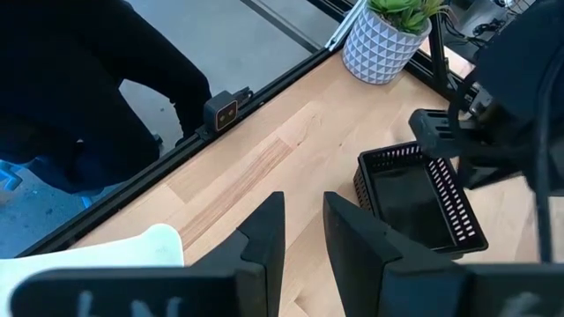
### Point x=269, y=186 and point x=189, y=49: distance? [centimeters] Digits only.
150.7

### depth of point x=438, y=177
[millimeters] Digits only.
457

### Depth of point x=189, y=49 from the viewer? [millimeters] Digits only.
1667

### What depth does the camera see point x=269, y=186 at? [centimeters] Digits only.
43.1

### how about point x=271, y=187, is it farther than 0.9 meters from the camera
no

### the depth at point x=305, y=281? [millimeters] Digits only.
367

